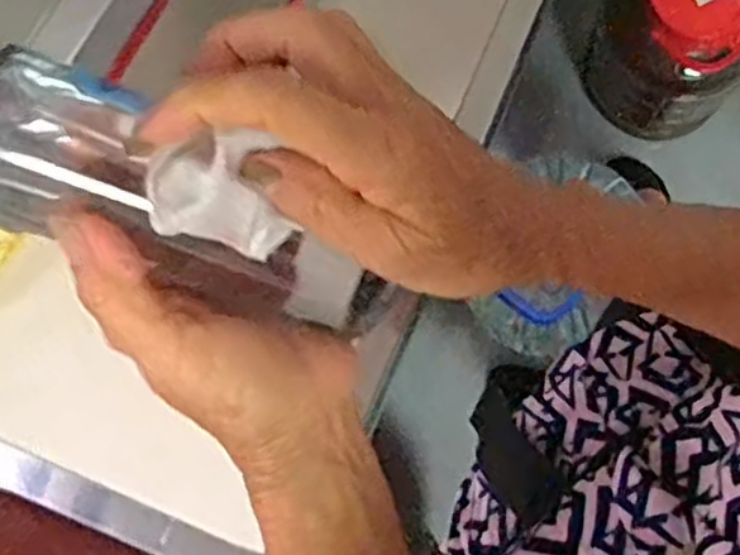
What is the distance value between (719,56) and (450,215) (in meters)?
0.817

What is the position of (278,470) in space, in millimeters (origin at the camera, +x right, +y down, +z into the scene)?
(-28, 62, 312)

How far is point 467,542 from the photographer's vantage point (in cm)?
46.9

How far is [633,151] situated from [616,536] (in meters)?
1.008

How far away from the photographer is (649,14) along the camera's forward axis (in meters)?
0.937

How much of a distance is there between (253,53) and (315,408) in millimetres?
125

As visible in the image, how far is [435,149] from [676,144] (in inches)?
42.12

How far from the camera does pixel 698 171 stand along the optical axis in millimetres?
1246

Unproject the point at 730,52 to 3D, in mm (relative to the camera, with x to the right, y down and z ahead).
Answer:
(438, -271, 943)

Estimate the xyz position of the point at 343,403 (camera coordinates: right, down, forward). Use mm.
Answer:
(-7, 43, 328)

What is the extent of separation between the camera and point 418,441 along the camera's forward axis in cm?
123.1

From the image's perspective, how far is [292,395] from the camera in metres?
0.306

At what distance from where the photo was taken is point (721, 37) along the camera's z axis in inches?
36.67

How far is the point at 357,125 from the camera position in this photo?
0.258m

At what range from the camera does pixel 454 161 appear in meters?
0.280

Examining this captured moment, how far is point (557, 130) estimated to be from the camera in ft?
4.163
